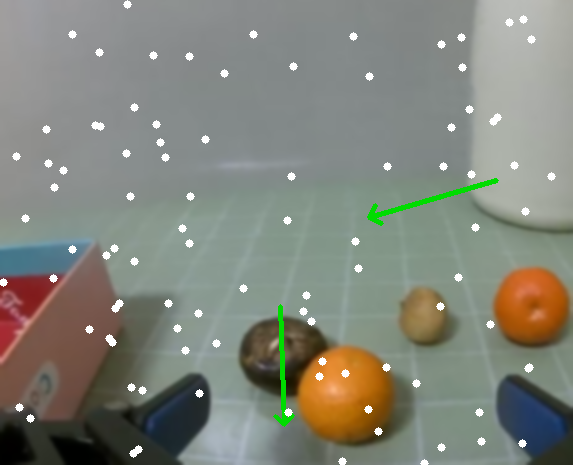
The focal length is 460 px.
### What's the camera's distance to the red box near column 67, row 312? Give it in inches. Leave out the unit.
7.9

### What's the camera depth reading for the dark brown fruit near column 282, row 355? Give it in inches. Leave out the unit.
7.5

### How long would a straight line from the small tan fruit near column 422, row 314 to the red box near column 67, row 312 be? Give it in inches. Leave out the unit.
6.6

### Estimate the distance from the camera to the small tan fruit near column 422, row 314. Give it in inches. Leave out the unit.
8.0

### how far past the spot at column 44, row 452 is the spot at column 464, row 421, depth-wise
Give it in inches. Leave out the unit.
3.7

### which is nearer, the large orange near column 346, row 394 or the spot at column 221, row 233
large orange near column 346, row 394

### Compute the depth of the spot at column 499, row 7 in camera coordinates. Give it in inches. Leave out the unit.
10.2

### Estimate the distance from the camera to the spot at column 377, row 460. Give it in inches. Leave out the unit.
6.1

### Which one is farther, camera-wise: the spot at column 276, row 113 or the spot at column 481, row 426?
spot at column 276, row 113

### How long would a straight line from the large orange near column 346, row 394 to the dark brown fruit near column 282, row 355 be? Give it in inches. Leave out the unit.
1.7

